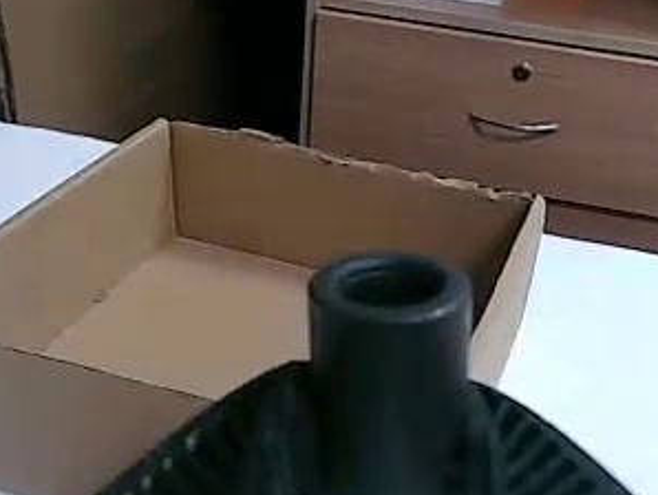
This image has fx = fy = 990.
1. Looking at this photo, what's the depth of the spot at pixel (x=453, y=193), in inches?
I'd say 14in.
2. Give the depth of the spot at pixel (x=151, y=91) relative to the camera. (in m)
Depth: 1.57m.
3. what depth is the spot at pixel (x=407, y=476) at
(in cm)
Estimated at 12cm.
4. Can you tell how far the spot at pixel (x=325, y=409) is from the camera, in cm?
Roughly 12cm from the viewpoint.
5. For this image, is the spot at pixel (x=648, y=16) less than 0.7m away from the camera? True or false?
False.
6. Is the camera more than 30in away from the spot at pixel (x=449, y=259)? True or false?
False.
